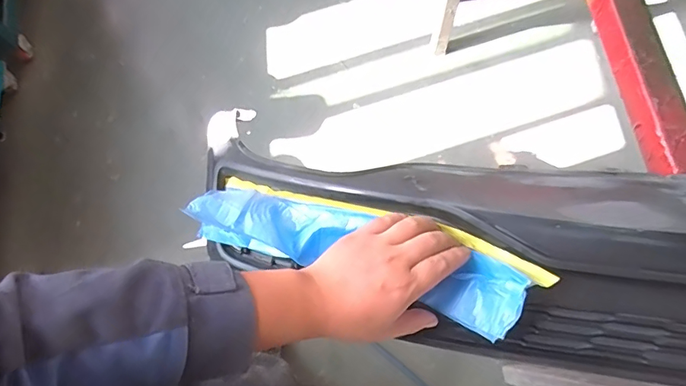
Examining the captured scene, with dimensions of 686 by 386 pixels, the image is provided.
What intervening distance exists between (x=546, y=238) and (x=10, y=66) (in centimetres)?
157.1

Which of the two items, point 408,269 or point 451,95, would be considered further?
point 451,95

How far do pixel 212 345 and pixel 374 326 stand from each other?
0.414 ft

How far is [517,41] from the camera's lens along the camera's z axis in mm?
1424

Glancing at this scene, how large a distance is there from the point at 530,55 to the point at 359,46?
516mm

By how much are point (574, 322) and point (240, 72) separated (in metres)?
1.19

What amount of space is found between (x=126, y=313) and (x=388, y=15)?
1273 mm

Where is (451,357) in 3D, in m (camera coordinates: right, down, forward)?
(0.271, 0.410, 1.156)

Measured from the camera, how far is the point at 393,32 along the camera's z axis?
4.570ft

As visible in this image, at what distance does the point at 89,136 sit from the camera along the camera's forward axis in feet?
4.52

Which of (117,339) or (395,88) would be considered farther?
(395,88)

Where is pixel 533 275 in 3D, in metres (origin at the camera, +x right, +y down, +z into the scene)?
(0.167, 0.072, 0.408)

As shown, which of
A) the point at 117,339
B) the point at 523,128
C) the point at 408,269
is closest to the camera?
the point at 117,339

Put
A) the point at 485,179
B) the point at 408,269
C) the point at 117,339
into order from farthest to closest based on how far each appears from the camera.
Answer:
1. the point at 485,179
2. the point at 408,269
3. the point at 117,339

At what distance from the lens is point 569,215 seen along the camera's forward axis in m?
0.42

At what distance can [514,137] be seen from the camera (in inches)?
52.08

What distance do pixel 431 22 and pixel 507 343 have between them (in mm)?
1125

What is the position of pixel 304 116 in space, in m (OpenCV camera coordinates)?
(-0.113, -0.226, 1.375)

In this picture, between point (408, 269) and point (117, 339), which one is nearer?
point (117, 339)

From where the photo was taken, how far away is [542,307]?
0.43 metres

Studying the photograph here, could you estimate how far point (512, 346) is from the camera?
17.21 inches

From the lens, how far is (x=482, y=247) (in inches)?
17.11

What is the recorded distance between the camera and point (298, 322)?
35.8 centimetres
